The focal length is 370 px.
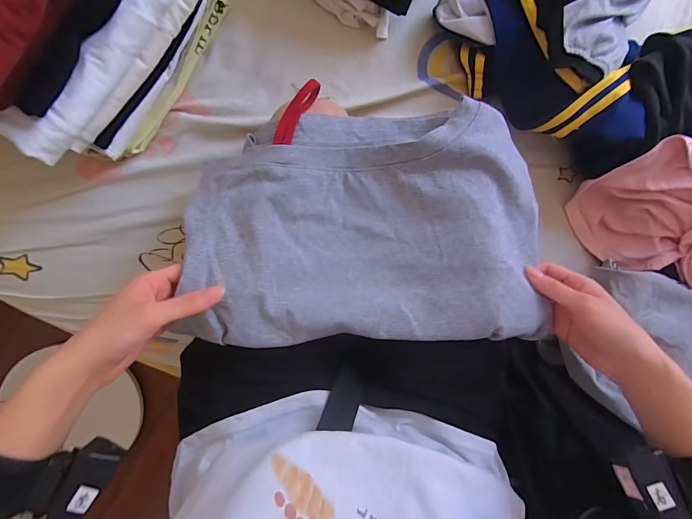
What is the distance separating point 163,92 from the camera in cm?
43.0

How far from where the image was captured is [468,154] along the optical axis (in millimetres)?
352

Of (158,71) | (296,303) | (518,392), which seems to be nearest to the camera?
(296,303)

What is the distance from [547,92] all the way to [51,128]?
1.667ft

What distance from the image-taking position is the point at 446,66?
473 millimetres

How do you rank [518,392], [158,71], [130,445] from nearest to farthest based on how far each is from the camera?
[158,71], [518,392], [130,445]

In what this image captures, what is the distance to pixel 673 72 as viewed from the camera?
422 mm

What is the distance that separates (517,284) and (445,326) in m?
0.08

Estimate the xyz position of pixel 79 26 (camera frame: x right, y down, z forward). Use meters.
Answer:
(-0.230, -0.202, 0.319)

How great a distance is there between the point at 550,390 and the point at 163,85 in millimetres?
563

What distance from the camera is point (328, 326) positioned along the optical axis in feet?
1.14

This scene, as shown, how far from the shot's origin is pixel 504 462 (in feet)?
1.38

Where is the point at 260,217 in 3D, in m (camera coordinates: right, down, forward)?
(-0.079, -0.039, 0.343)

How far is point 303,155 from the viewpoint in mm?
354

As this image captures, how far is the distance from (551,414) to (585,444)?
4.0 cm

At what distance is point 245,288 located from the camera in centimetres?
32.8

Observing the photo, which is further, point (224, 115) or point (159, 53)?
point (224, 115)

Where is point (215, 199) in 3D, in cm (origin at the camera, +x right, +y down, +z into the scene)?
(-12.7, -5.9, 36.0)

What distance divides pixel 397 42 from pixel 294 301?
0.35 meters

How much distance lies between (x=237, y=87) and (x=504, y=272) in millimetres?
382

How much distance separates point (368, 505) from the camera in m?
0.29

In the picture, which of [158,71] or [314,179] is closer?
[314,179]

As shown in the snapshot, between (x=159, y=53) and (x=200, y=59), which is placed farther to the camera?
(x=200, y=59)
